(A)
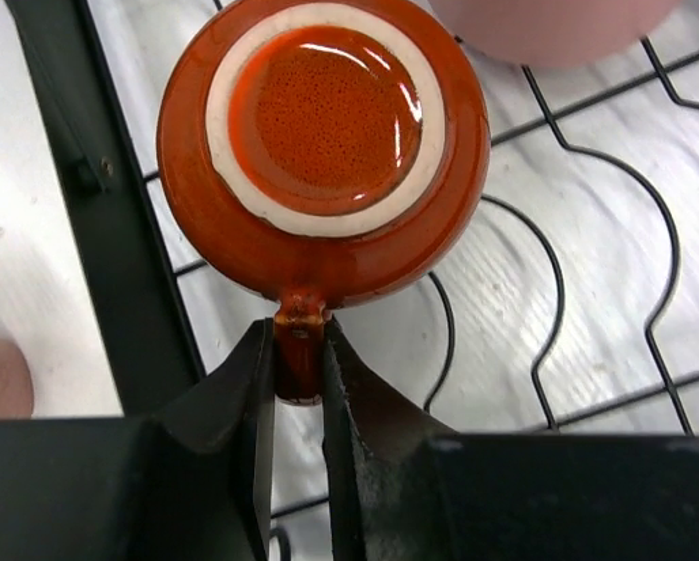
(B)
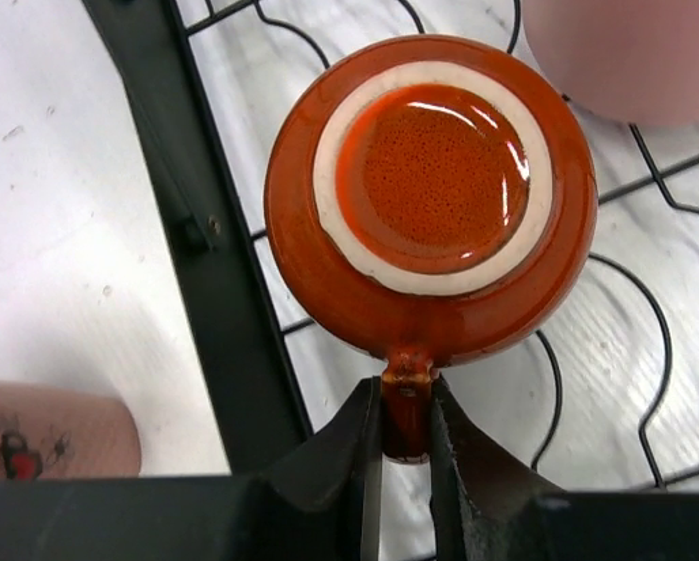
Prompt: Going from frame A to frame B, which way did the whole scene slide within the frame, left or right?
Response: right

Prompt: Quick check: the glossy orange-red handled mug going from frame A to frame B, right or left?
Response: right

